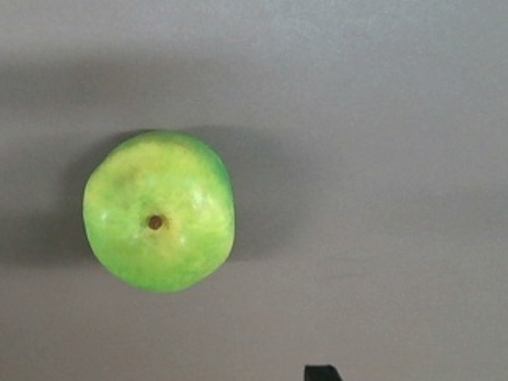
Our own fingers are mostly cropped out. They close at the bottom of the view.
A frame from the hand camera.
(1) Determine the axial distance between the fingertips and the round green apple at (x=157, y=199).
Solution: 12.7 centimetres from the fingertips.
